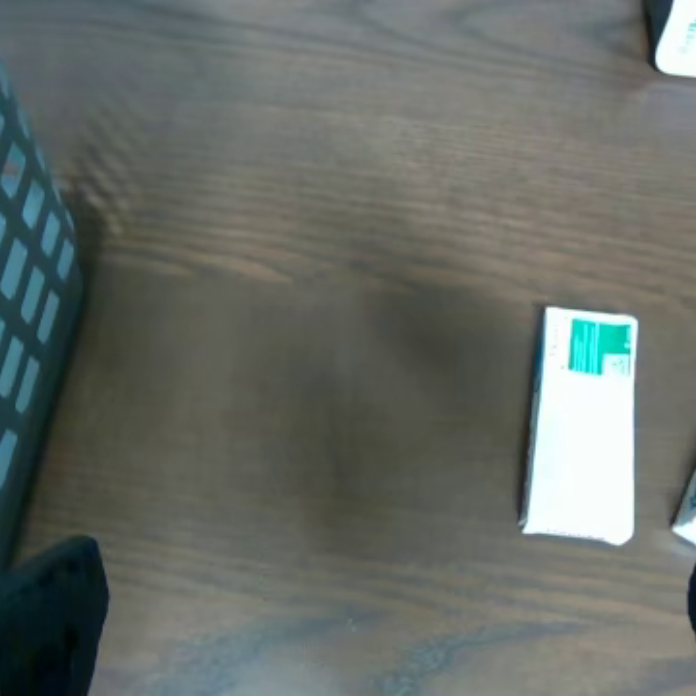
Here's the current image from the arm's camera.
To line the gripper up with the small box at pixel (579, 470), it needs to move 3.6 inches right.
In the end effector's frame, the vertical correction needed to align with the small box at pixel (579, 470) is 4.7 inches down.
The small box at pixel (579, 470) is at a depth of 12.3 inches.
